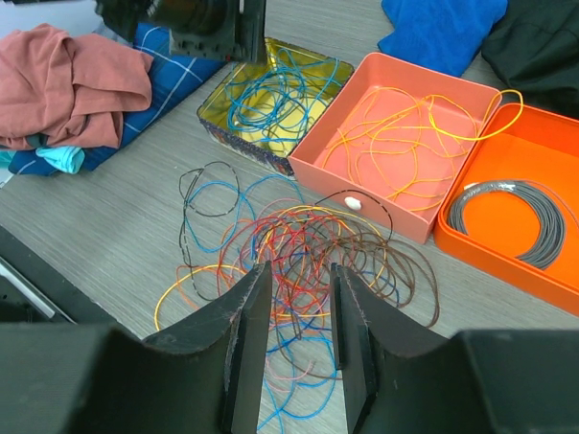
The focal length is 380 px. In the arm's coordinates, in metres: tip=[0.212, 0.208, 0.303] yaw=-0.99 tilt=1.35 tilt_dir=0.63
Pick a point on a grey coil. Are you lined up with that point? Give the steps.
Grey coil: at (502, 216)
Spot straight below the gripper: (361, 364)
Error right in the picture ≈ 0.174 m
Error up in the picture ≈ 0.160 m
Picture right, in the arm's axes = (cos(yaw), sin(yaw)) = (cos(-0.99), sin(-0.99)) = (0.549, -0.836)
Picture up, in the arm's axes = (-sin(yaw), cos(yaw)) = (0.836, 0.549)
Move = error right · picture right + error up · picture up = 0.174 · (0.549, -0.836) + 0.160 · (0.836, 0.549) = (0.229, -0.058) m
New position = tip + move = (0.212, 0.208) + (0.229, -0.058) = (0.441, 0.150) m
Distance to move = √(0.229² + (-0.058)²) = 0.236 m
Lined up (within 0.02 m)? 0.236 ≥ 0.02, so no
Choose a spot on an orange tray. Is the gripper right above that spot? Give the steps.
Orange tray: at (574, 172)
Spot straight below the gripper: (361, 364)
Error right in the picture ≈ 0.265 m
Error up in the picture ≈ 0.207 m
Picture right, in the arm's axes = (cos(yaw), sin(yaw)) = (cos(-0.99), sin(-0.99)) = (0.549, -0.836)
Picture up, in the arm's axes = (-sin(yaw), cos(yaw)) = (0.836, 0.549)
Move = error right · picture right + error up · picture up = 0.265 · (0.549, -0.836) + 0.207 · (0.836, 0.549) = (0.319, -0.108) m
New position = tip + move = (0.212, 0.208) + (0.319, -0.108) = (0.531, 0.100) m
Distance to move = √(0.319² + (-0.108)²) = 0.337 m
Lined up (within 0.02 m)? 0.337 ≥ 0.02, so no
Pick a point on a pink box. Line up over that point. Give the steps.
Pink box: at (407, 225)
Spot straight below the gripper: (361, 364)
Error right in the picture ≈ 0.063 m
Error up in the picture ≈ 0.140 m
Picture right, in the arm's axes = (cos(yaw), sin(yaw)) = (cos(-0.99), sin(-0.99)) = (0.549, -0.836)
Picture up, in the arm's axes = (-sin(yaw), cos(yaw)) = (0.836, 0.549)
Move = error right · picture right + error up · picture up = 0.063 · (0.549, -0.836) + 0.140 · (0.836, 0.549) = (0.152, 0.024) m
New position = tip + move = (0.212, 0.208) + (0.152, 0.024) = (0.364, 0.232) m
Distance to move = √(0.152² + 0.024²) = 0.154 m
Lined up before the move (within 0.02 m)? 0.154 ≥ 0.02, so no
